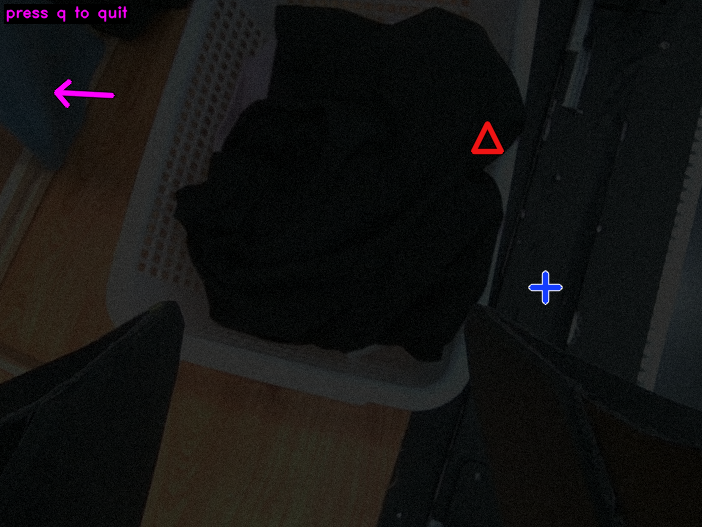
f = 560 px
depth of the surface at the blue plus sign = 18.2 inches
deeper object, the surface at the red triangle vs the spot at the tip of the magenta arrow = The spot at the tip of the magenta arrow
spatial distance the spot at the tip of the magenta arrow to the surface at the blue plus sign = 17.8 inches
